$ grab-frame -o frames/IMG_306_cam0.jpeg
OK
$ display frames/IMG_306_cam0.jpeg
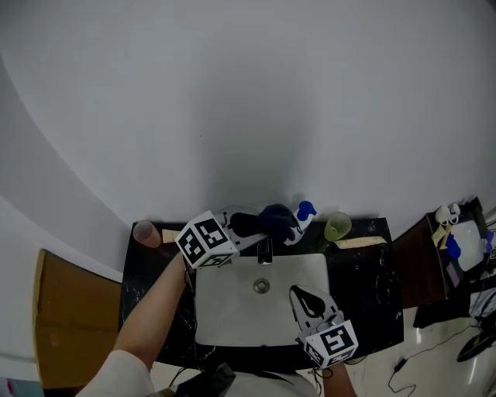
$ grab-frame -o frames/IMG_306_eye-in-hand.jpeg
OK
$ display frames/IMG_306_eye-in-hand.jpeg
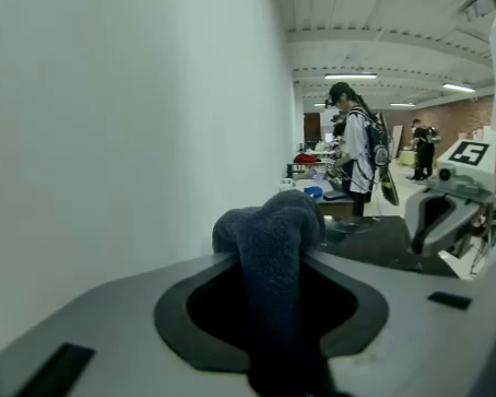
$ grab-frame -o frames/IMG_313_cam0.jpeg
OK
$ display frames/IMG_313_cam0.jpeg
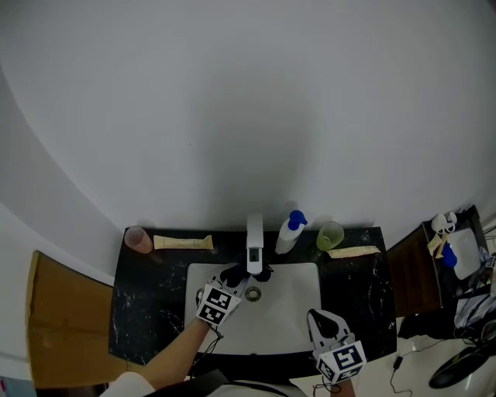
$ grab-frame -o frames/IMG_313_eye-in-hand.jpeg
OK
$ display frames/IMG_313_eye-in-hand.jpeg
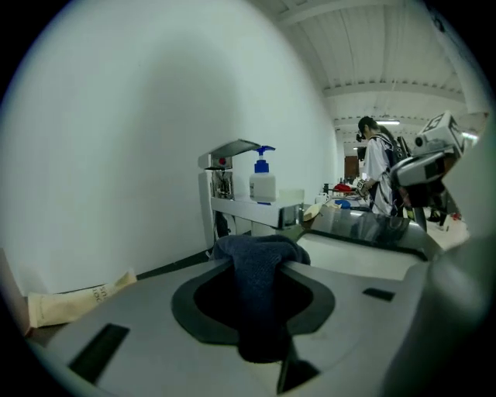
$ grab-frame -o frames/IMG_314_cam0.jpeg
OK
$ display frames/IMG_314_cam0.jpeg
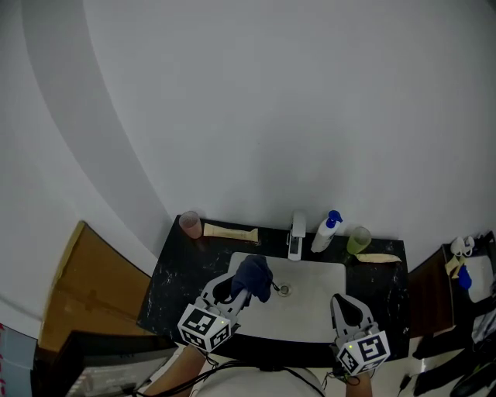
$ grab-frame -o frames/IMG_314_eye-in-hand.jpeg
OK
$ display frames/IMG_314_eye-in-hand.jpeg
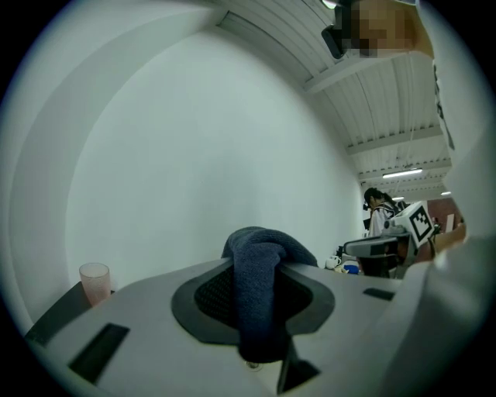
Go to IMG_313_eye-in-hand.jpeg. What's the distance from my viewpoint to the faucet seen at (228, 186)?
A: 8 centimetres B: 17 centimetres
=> B
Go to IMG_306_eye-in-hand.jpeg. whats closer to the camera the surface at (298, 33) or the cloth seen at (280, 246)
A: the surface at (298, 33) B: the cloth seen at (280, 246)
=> B
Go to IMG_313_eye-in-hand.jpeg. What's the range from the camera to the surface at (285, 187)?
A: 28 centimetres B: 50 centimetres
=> B
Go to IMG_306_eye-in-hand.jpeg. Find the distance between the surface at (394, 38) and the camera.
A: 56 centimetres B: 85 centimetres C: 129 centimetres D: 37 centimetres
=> C
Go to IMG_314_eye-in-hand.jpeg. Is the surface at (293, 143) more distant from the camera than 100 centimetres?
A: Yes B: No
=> B
